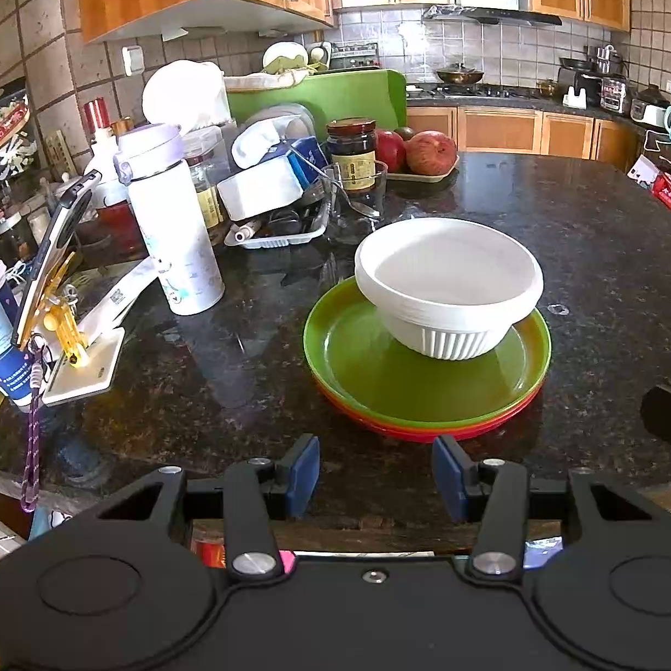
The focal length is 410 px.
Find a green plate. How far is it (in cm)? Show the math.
Pixel: (367, 370)
Endpoints: (303, 344), (540, 387)
Size in pixels = √((540 − 303)² + (387 − 344)²) = 241 px
Actual size ≈ 17.1 cm
Depth = focal length × actual size / size in pixels = 410 × 17.1 / 241 = 29.1 cm
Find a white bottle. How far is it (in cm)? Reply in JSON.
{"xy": [170, 228], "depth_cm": 33.2}
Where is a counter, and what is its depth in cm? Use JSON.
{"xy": [618, 255], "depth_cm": 43.6}
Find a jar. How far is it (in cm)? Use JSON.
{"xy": [353, 154], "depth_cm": 47.5}
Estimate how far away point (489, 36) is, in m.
2.35
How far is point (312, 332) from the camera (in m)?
0.31
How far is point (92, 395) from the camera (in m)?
0.32
